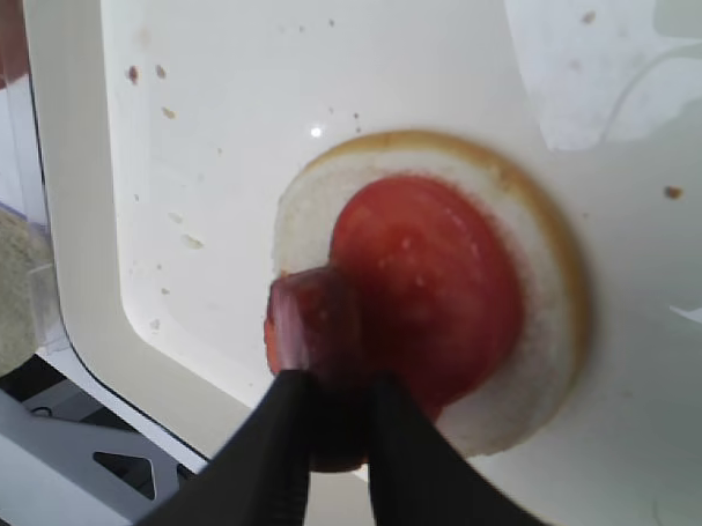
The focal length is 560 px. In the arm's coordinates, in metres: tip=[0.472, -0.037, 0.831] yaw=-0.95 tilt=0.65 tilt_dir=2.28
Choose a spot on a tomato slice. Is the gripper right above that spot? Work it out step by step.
Tomato slice: pixel (428, 290)
Where the gripper would land: (338, 416)
Gap right in the image ≈ 0.002 m
Gap up in the image ≈ 0.017 m
Image right, in the arm's axes = (cos(yaw), sin(yaw)) = (cos(-0.95), sin(-0.95)) = (0.582, -0.813)
Image up, in the arm's axes = (-sin(yaw), cos(yaw)) = (0.813, 0.582)
Move = gap right × image right + gap up × image up = 0.002 × (0.582, -0.813) + 0.017 × (0.813, 0.582) = (0.015, 0.008) m
Goal = tip + move = (0.472, -0.037) + (0.015, 0.008) = (0.487, -0.029) m
Distance to move = √(0.015² + 0.008²) = 0.017 m
Lined up (within 0.02 m)? 0.017 < 0.02, so yes
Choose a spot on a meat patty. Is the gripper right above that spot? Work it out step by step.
Meat patty: pixel (315, 318)
Where the gripper would land: (338, 416)
Gap right in the image ≈ -0.006 m
Gap up in the image ≈ 0.021 m
Image right, in the arm's axes = (cos(yaw), sin(yaw)) = (cos(-0.95), sin(-0.95)) = (0.582, -0.813)
Image up, in the arm's axes = (-sin(yaw), cos(yaw)) = (0.813, 0.582)
Move = gap right × image right + gap up × image up = -0.006 × (0.582, -0.813) + 0.021 × (0.813, 0.582) = (0.014, 0.017) m
Goal = tip + move = (0.472, -0.037) + (0.014, 0.017) = (0.486, -0.020) m
Distance to move = √(0.014² + 0.017²) = 0.022 m
Lined up (within 0.02 m)? 0.022 ≥ 0.02, so no
